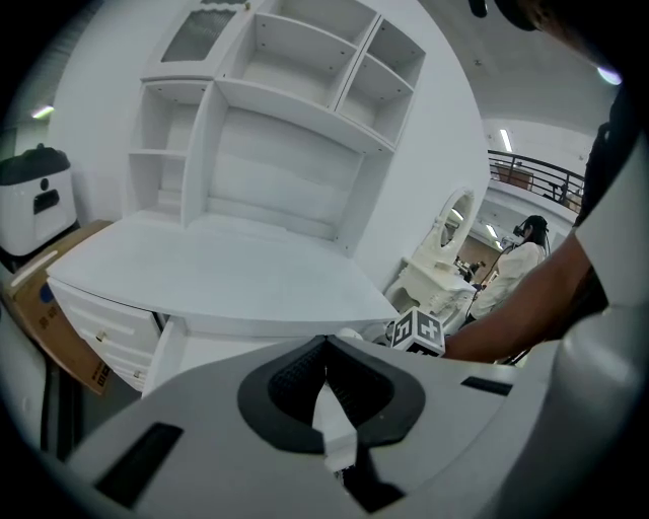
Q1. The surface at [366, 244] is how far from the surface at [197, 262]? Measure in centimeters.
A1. approx 94 centimeters

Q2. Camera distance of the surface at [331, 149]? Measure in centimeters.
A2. I'd estimate 67 centimeters.

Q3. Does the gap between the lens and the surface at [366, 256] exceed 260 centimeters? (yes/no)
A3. no

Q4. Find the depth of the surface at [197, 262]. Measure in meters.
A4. The depth is 0.33 meters.

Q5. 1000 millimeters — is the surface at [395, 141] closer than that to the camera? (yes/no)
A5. yes

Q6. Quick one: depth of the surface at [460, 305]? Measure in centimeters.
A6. I'd say 113 centimeters.

